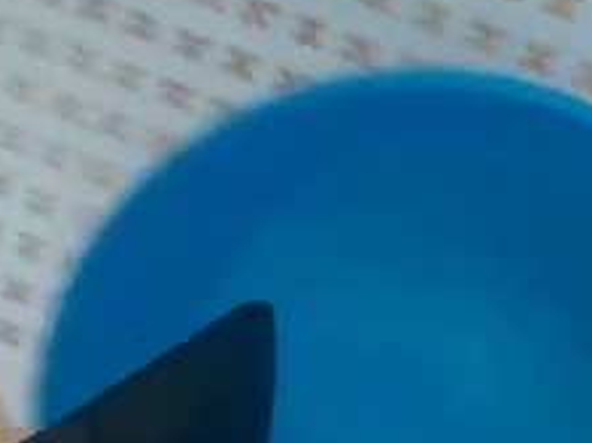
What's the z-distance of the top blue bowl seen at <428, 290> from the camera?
Around 15.6 centimeters.
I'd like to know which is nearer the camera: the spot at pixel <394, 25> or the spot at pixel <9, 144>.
The spot at pixel <394, 25>.
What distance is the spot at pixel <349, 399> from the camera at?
Around 16.3 centimeters.
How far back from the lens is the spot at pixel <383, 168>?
Around 15.1 centimeters.
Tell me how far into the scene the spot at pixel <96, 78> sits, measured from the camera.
Around 18.9 centimeters.
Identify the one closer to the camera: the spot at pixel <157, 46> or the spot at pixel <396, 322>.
The spot at pixel <396, 322>.
